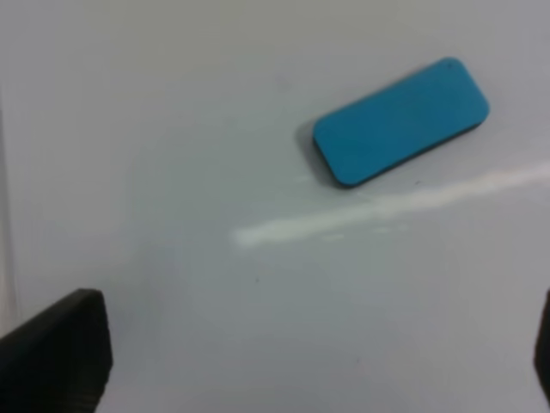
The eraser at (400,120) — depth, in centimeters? 34.4
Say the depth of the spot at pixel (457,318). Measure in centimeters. 32.2
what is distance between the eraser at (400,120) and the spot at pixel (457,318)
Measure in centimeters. 13.0
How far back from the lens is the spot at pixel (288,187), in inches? 13.7
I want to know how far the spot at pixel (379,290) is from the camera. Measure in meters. 0.330
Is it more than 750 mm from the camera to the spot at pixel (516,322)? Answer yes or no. no
